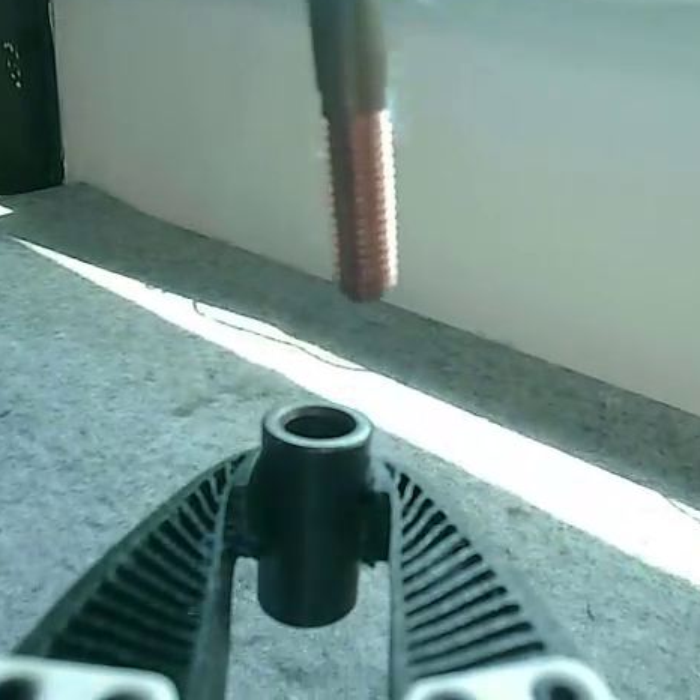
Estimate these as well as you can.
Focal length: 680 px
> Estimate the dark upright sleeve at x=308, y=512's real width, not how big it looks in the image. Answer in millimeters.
21 millimeters.
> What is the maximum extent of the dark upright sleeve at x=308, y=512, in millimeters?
39 millimeters.
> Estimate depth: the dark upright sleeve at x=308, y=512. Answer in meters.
0.113 meters.
